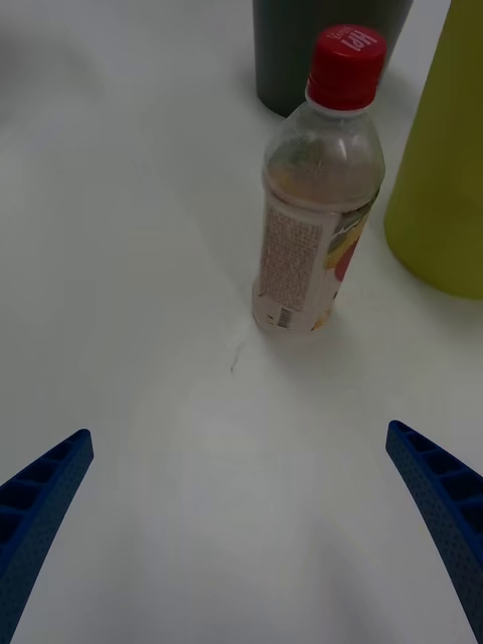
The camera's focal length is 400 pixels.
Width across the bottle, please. 6.3 centimeters.
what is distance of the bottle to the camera 19.9 centimeters.
